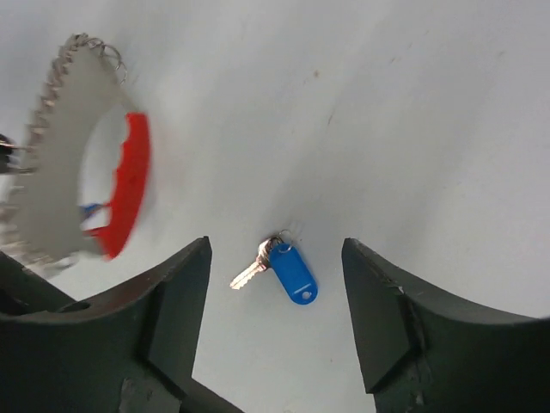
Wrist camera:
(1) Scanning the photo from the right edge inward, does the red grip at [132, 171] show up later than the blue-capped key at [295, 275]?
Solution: Yes.
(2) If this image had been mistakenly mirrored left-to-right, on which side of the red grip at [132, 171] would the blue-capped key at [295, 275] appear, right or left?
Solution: Left.
